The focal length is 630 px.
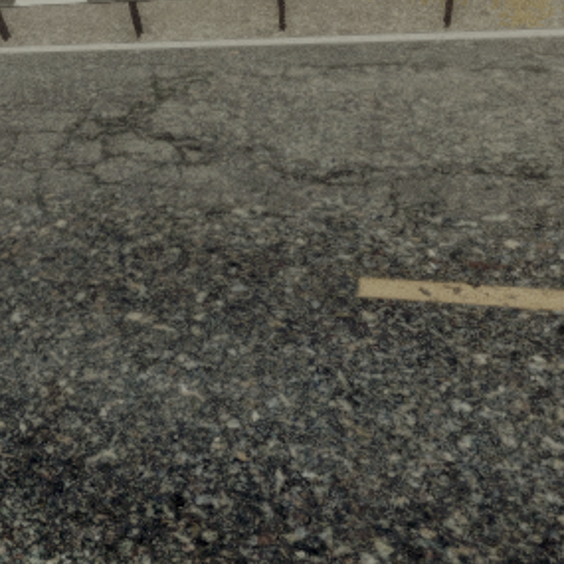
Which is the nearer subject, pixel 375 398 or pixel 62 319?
pixel 375 398

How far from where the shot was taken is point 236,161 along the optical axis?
614 cm

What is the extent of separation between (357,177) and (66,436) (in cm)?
332

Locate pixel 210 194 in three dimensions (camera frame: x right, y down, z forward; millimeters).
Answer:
(-684, -832, 5887)

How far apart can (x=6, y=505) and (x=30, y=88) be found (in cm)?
493

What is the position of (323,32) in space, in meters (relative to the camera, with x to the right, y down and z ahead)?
(0.52, -3.13, 7.70)

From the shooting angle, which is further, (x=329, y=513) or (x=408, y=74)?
(x=408, y=74)

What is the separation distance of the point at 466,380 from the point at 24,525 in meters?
3.11

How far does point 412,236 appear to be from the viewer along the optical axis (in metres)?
5.49

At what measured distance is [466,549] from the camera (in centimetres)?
421

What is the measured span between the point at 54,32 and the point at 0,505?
6.49m

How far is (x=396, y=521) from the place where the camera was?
4293 mm

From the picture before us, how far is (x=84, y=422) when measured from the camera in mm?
4673

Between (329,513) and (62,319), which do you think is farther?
(62,319)

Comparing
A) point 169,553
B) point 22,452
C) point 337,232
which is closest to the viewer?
point 169,553

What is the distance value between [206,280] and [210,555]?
6.58 feet

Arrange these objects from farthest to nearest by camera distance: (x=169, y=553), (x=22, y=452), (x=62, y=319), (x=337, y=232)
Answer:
1. (x=337, y=232)
2. (x=62, y=319)
3. (x=22, y=452)
4. (x=169, y=553)

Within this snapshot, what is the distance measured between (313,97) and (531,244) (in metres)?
2.62

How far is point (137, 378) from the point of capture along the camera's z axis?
4.85 m

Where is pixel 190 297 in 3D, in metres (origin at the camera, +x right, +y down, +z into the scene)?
(-0.77, 0.11, 5.23)

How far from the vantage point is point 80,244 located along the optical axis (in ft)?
18.4

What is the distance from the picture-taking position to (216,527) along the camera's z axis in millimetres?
4293

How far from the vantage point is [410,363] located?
191 inches
